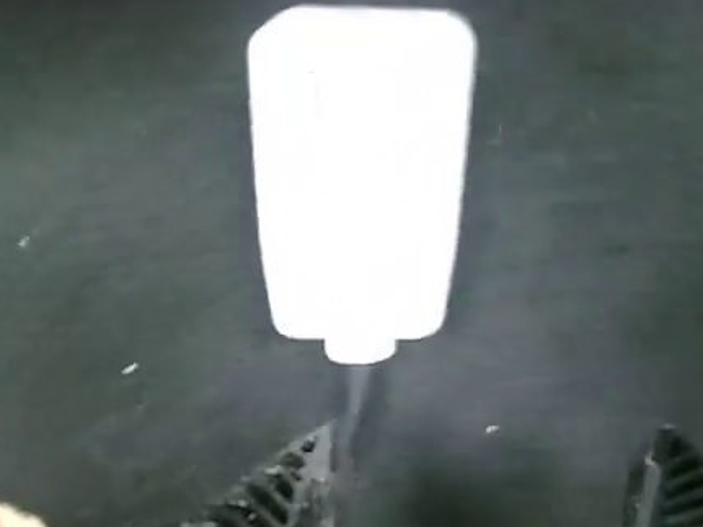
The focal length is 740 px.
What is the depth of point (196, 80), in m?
0.124
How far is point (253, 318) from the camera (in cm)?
14.4
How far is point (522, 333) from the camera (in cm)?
14.4
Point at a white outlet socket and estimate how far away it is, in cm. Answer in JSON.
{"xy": [361, 173], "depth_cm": 11.4}
